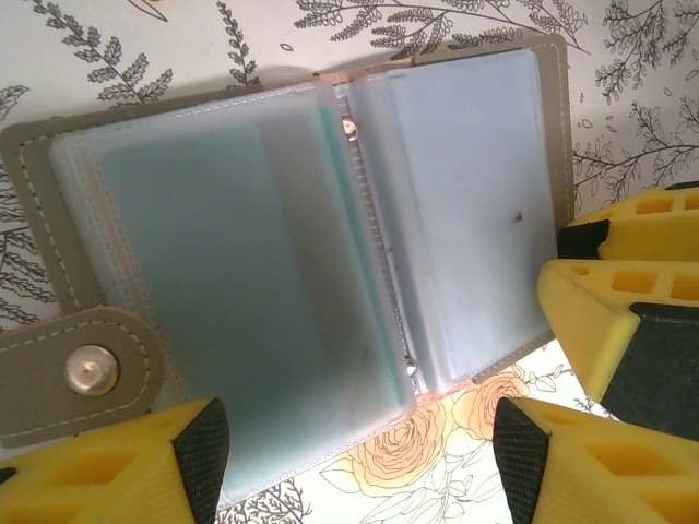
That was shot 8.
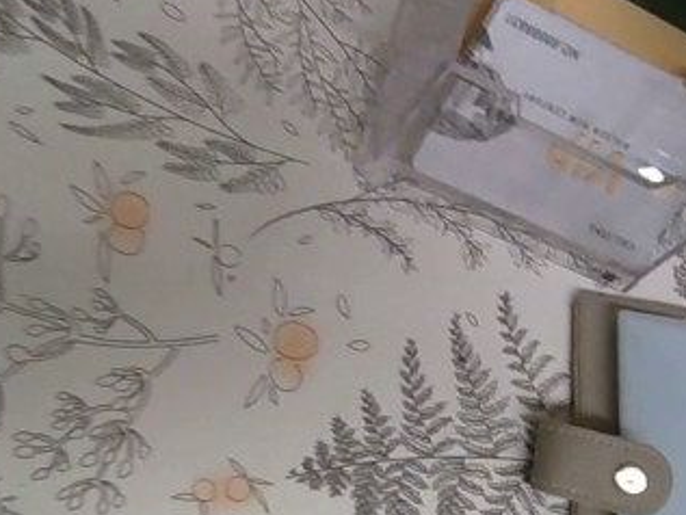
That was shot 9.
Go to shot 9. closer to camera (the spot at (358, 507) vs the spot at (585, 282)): The spot at (358, 507).
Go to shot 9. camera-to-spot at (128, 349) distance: 21.8 cm.
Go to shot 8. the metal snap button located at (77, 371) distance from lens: 8.4 cm.
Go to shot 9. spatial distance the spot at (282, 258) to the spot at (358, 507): 7.3 cm.
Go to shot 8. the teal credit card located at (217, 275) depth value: 9.9 cm.
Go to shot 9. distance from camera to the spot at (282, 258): 24.0 cm.
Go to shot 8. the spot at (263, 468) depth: 10.8 cm.
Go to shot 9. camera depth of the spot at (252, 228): 23.9 cm.
